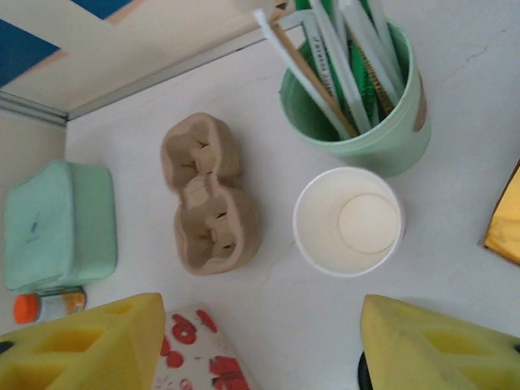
<question>How far is it, along the gripper's heading, from the fingertips to the takeout coffee at 348,221?</question>
<answer>22.2 cm</answer>
<question>For alignment with the takeout coffee at 348,221, is a rightward move of the end effector required?</question>
<answer>yep</answer>
